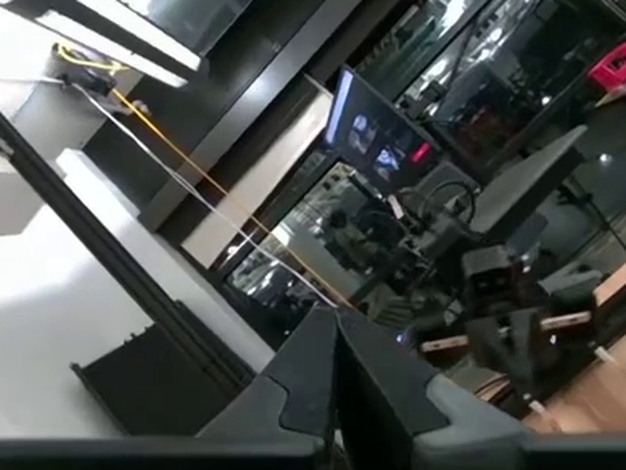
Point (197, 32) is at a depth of 3410 mm.
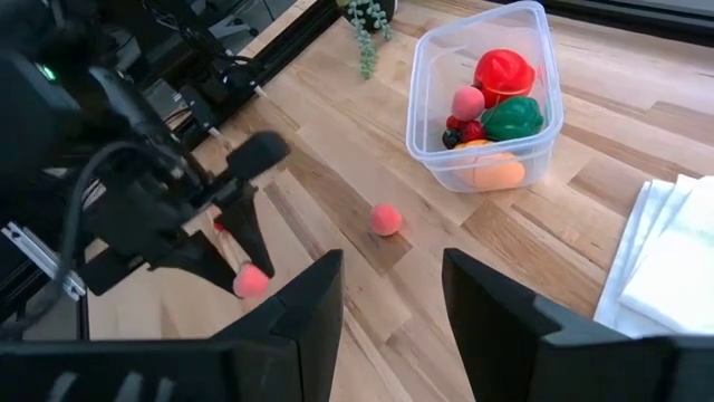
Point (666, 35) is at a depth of 357 mm.
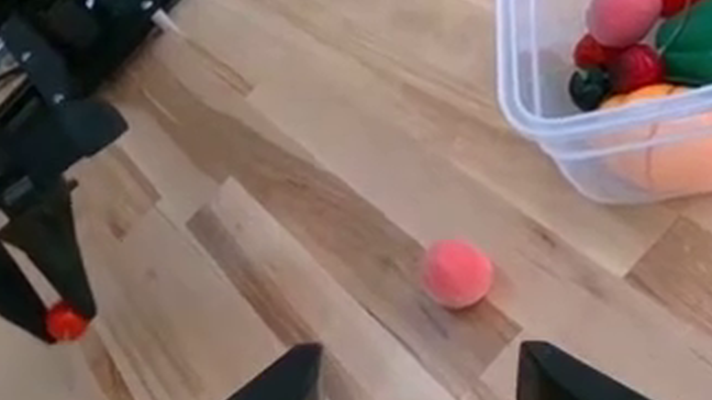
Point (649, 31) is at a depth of 331 mm.
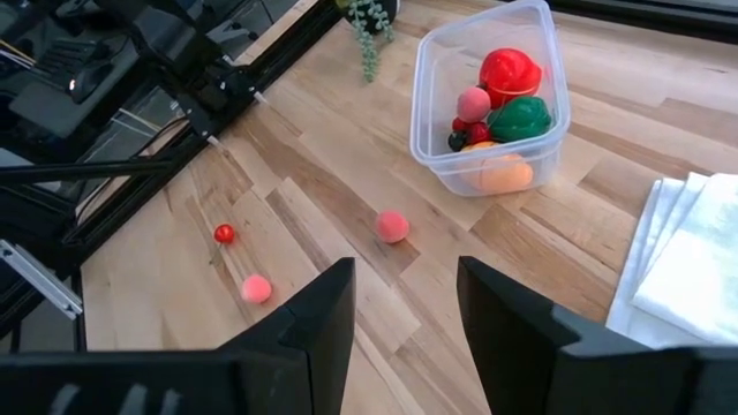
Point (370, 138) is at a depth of 473 mm.
